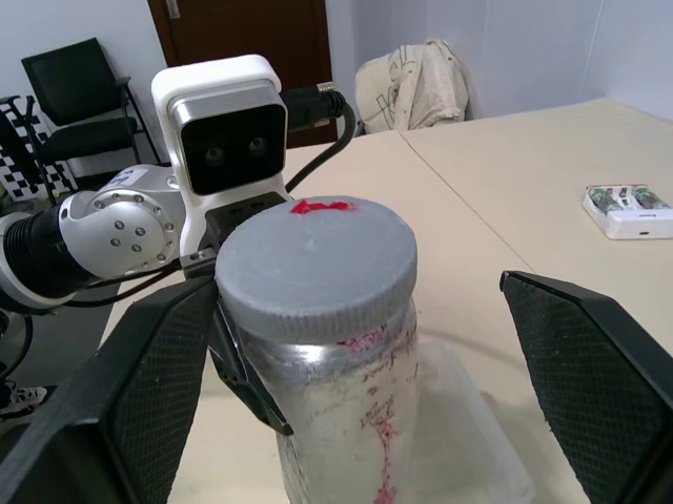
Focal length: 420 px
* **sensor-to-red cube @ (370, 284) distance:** No red cube in this image.
